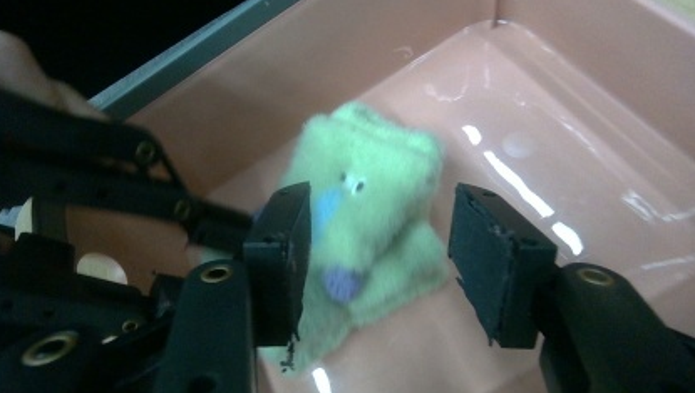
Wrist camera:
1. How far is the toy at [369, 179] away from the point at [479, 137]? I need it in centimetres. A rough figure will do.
Approx. 8 centimeters.
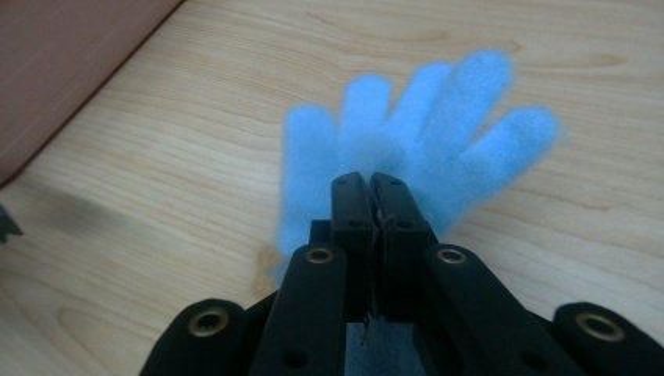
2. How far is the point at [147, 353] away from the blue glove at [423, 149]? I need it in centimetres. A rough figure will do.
Approx. 15 centimeters.
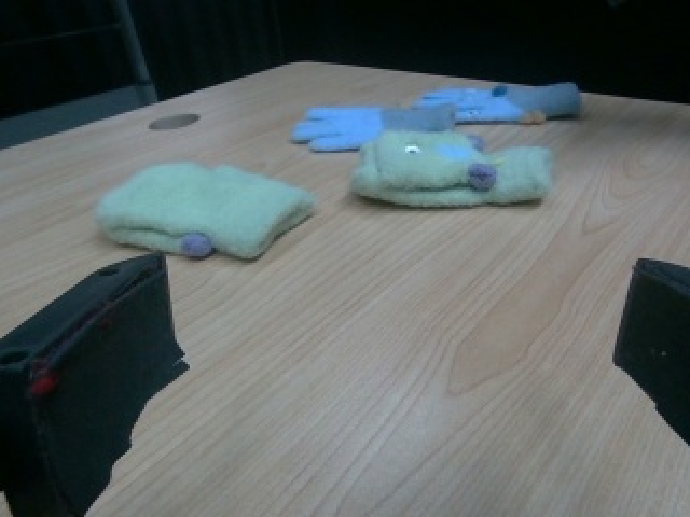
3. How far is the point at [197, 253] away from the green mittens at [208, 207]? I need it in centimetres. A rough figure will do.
Approx. 3 centimeters.
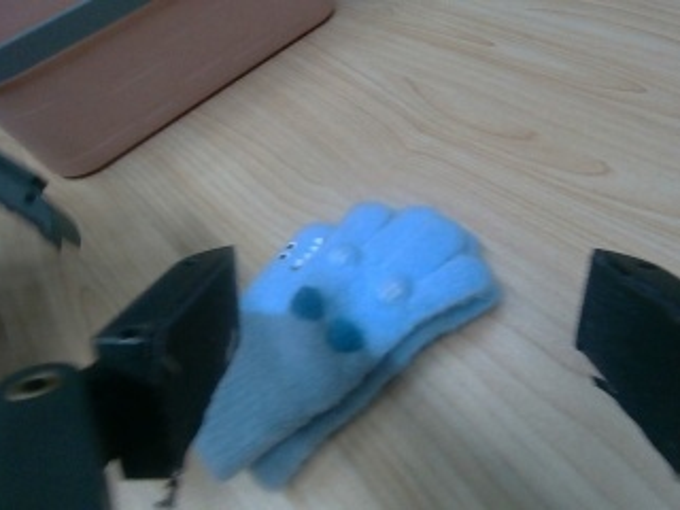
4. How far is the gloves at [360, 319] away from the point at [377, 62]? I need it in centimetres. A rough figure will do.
Approx. 21 centimeters.
